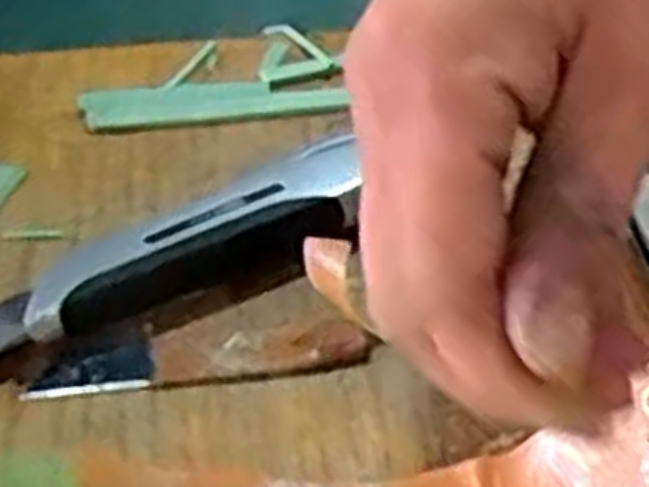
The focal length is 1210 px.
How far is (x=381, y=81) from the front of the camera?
208 millimetres

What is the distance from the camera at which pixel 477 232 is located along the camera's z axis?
0.201 m

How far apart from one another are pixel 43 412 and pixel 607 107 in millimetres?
194

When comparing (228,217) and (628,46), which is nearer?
(628,46)

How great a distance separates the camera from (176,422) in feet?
1.076

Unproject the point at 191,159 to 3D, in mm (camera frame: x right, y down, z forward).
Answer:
(-46, -29, 433)

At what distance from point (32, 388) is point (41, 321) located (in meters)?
0.019

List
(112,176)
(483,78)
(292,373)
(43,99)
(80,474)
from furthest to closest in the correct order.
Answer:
(43,99) → (112,176) → (292,373) → (80,474) → (483,78)

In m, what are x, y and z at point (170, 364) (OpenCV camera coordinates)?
(-0.043, 0.034, 0.342)

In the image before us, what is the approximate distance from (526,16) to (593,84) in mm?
17

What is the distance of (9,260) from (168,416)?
3.60 inches

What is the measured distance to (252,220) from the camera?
0.370 m

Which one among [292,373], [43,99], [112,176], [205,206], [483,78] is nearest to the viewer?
[483,78]

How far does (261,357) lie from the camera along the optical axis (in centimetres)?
34.2

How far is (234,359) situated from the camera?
34.2 cm

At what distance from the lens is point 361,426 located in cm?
32.3

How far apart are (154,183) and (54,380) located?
0.098 m

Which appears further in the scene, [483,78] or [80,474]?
[80,474]

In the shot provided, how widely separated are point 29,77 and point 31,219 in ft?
0.311

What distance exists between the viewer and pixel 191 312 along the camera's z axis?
1.189 feet

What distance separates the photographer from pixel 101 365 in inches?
13.66

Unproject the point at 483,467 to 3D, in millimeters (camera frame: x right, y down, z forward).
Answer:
(39, 55, 292)

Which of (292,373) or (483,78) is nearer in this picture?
(483,78)
